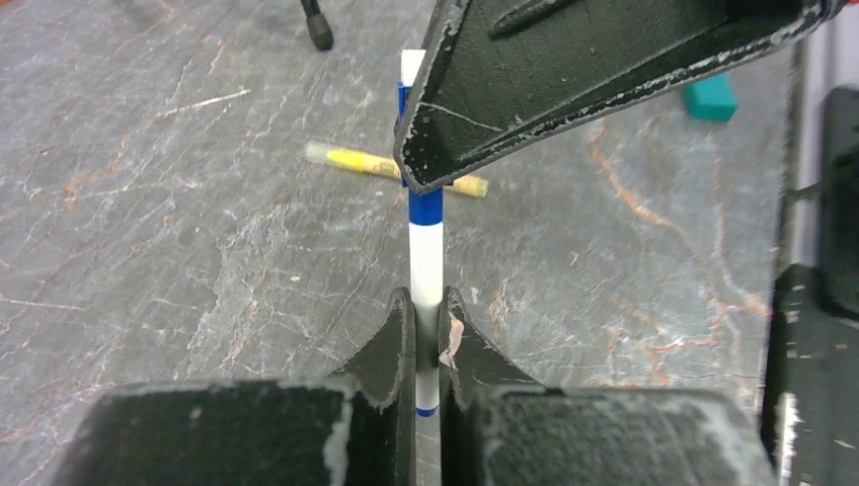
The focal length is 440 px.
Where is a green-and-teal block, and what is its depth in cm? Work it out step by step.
Position in the image: (711, 101)
Edge pixels: (688, 109), (732, 94)
Size in pixels = sqrt((732 - 688)^2 + (109 - 94)^2) = 46 px
Real size: about 3.0 cm
Depth = focal length * real size / size in pixels = 440 * 3.0 / 46 = 28.7 cm
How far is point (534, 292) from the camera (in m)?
0.226
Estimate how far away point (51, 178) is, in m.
0.287
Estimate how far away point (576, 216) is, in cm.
25.5
